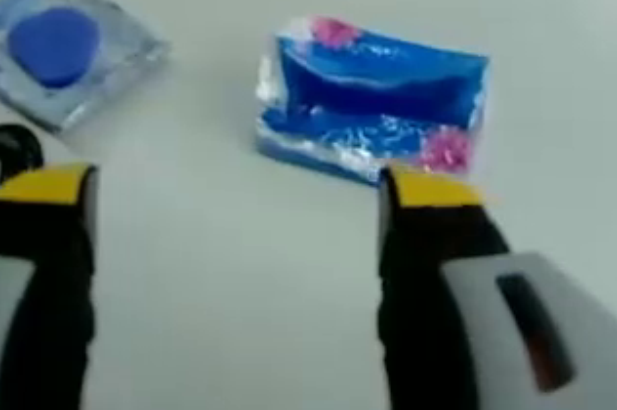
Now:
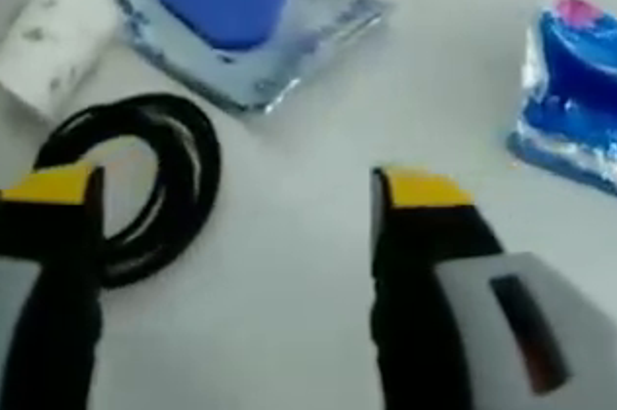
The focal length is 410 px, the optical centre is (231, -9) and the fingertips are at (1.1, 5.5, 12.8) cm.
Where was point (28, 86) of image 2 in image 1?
out of view
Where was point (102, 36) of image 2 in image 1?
out of view
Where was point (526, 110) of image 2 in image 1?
[264, 117]
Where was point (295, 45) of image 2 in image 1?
[91, 80]
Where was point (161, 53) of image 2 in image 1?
[7, 93]
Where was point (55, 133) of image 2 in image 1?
out of view
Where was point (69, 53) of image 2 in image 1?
out of view
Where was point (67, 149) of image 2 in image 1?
out of view
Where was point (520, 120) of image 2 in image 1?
[260, 124]
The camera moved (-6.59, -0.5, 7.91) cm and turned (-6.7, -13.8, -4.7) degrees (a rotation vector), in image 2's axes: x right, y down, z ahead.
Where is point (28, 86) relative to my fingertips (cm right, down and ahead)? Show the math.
Match in image 1: out of view, so can't triangulate
Estimated depth ≈ 20.6 cm
Right of the camera ≈ -11.4 cm
Down from the camera ≈ 5.4 cm
Offset = (right, down, depth) - fingertips = (-11.4, 5.4, 20.6) - (1.1, 5.5, 12.8) = (-12.5, -0.1, 7.8) cm
Would closing now pinch that exact spot? no
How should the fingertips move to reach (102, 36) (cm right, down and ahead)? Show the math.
Match in image 1: out of view, so can't triangulate
Estimated depth ≈ 24.8 cm
Right of the camera ≈ -8.1 cm
Down from the camera ≈ 2.8 cm
Offset = (right, down, depth) - fingertips = (-8.1, 2.8, 24.8) - (1.1, 5.5, 12.8) = (-9.2, -2.7, 12.0) cm
Would closing now pinch that exact spot? no
